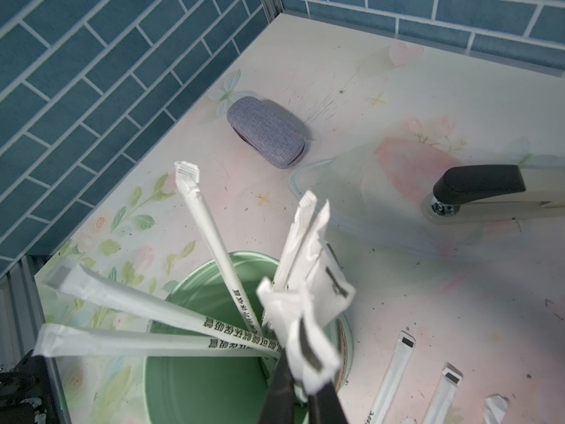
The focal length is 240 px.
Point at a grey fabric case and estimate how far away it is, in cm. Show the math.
Position in the image: (266, 133)
Edges: (253, 147), (279, 116)
Size in pixels = sqrt((279 - 253)^2 + (147 - 116)^2) = 40 px
True size: about 5.8 cm
Depth = focal length * true size / size in pixels = 240 * 5.8 / 40 = 34.8 cm
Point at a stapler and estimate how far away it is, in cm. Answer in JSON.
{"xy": [525, 192], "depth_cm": 21.1}
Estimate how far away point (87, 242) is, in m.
0.43
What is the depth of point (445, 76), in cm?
34.0
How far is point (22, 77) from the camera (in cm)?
35.8
